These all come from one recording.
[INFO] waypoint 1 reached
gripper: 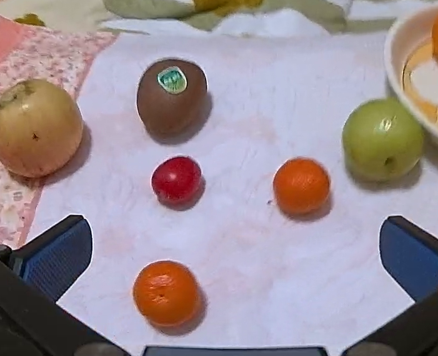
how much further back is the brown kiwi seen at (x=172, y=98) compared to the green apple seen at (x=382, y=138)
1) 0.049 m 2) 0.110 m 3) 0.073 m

1)

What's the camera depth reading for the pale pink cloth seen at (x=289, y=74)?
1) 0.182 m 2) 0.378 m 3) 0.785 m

2)

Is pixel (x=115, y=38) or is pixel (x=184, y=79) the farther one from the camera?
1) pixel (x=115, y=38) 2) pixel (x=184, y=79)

1)

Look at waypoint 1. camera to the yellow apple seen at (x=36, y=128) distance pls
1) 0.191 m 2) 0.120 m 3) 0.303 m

3)

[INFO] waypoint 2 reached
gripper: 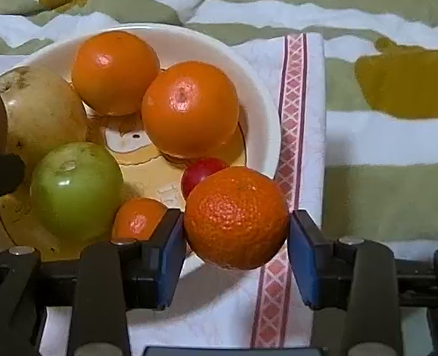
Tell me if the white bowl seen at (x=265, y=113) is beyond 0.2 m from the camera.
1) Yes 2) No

1)

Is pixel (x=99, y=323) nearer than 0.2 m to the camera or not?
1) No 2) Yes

2)

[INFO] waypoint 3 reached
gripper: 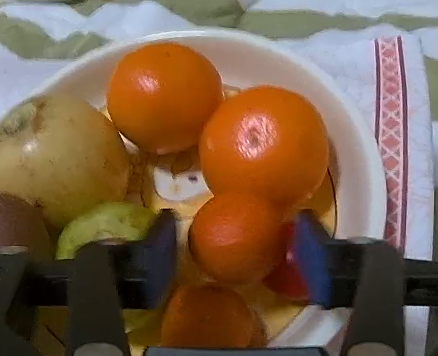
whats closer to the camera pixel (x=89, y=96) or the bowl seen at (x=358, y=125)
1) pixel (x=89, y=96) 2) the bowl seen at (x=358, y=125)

2)

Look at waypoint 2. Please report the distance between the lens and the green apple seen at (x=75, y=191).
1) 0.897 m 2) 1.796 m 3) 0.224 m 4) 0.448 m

3)

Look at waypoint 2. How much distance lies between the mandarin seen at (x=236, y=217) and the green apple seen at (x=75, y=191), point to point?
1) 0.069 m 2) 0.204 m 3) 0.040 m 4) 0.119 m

4)

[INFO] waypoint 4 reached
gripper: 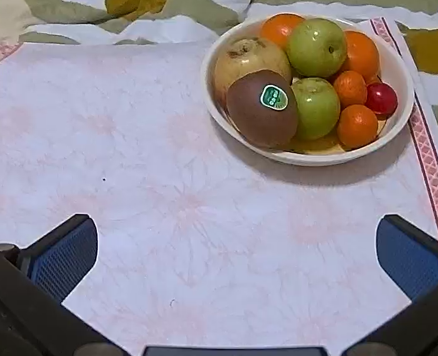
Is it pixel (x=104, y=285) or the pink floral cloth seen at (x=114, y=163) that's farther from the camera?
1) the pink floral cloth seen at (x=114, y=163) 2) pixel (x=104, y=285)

1)

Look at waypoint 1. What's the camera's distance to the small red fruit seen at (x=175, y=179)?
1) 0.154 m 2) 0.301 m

2)

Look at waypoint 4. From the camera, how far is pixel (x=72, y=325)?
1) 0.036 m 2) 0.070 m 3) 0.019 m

2)

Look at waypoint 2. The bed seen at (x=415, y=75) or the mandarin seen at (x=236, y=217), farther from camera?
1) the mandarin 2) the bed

2)

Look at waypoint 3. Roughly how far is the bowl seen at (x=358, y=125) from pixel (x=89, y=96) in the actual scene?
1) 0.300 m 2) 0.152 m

2)

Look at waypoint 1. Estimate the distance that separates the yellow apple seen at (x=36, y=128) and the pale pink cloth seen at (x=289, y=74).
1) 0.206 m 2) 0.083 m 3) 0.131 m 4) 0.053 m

1)

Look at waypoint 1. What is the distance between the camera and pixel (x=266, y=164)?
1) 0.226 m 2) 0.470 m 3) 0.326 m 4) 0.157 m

3)

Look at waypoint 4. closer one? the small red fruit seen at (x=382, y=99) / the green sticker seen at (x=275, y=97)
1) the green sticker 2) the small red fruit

1)

